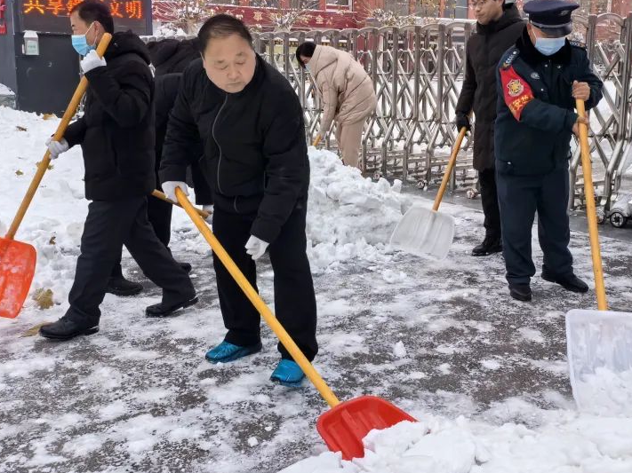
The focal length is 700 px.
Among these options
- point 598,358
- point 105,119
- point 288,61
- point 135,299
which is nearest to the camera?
point 598,358

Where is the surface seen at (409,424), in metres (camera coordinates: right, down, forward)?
(0.33, 0.67, 2.53)

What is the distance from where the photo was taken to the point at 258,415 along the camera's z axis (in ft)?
9.85

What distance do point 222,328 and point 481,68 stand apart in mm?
2787

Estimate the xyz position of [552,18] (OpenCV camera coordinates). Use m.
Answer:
(1.35, -1.25, 3.94)

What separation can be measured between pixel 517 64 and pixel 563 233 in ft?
3.68

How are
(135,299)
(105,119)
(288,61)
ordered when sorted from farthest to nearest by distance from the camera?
(288,61) → (135,299) → (105,119)

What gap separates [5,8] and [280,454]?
10.8 meters

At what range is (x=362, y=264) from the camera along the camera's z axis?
5206 mm

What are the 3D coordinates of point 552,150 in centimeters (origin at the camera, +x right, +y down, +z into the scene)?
(144, -53, 424)

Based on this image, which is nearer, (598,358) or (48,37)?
(598,358)

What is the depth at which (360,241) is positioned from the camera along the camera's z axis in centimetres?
549

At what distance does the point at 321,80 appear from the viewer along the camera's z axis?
7193 mm

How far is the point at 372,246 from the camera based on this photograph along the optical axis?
555cm

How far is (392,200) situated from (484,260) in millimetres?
1014

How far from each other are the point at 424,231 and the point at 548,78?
58.6 inches

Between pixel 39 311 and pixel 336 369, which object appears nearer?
pixel 336 369

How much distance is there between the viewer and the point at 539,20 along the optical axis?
3967 millimetres

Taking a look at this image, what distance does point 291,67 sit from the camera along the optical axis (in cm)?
1045

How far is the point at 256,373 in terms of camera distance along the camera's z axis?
134 inches

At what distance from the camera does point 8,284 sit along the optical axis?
13.2 ft

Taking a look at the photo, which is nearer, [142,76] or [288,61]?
[142,76]

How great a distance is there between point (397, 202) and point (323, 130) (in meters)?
1.64
